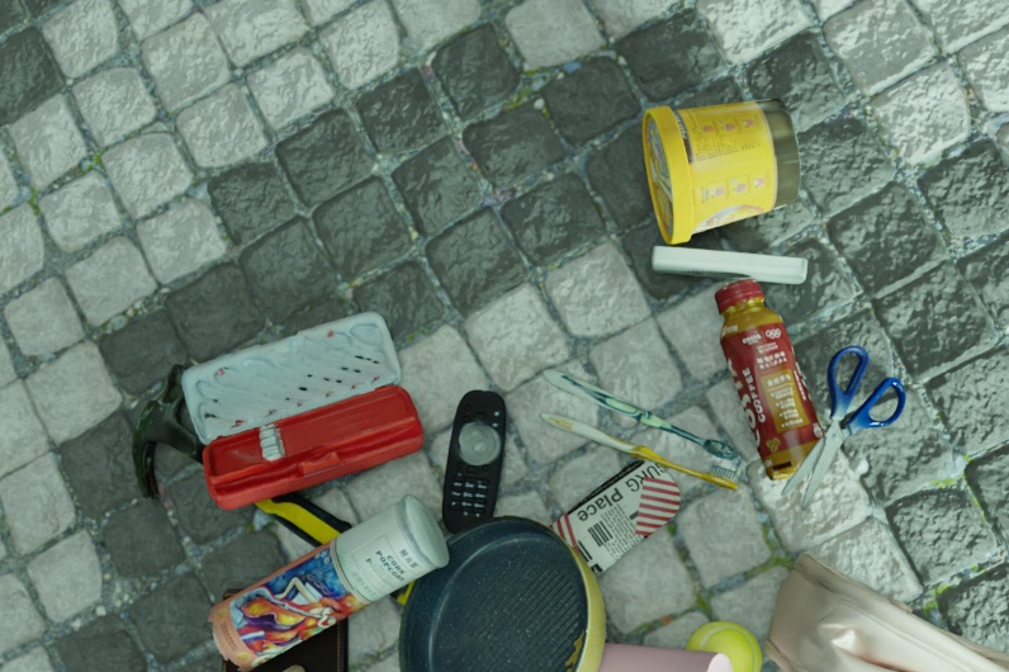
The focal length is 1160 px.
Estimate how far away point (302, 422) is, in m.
1.050
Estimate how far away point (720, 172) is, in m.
0.960
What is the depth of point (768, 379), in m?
0.988
